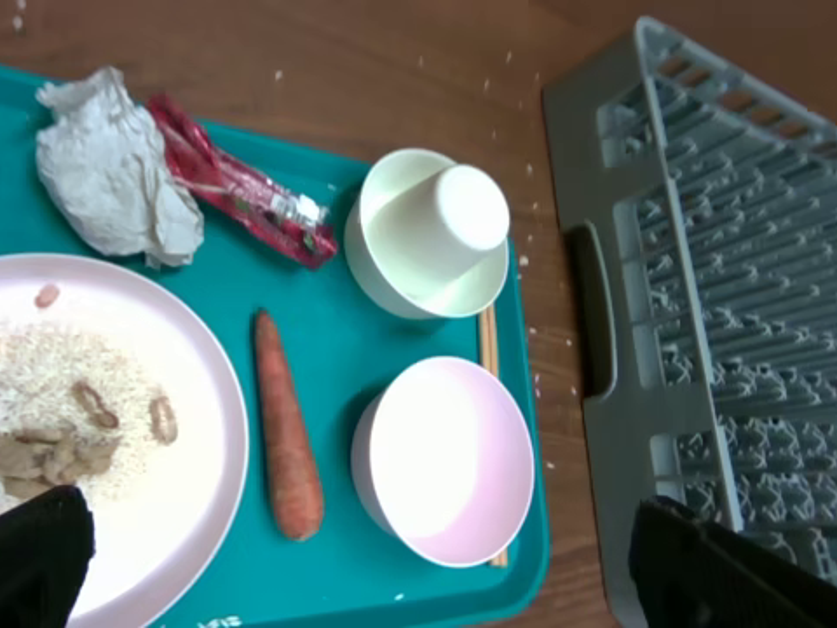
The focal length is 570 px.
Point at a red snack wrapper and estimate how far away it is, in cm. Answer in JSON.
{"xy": [281, 217], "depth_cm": 33.3}
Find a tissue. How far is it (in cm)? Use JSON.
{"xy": [129, 210], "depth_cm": 29.9}
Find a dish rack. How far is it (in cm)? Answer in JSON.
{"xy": [734, 217], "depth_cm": 56.5}
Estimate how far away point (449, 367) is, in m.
0.354
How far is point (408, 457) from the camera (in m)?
0.363
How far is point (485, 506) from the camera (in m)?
0.365
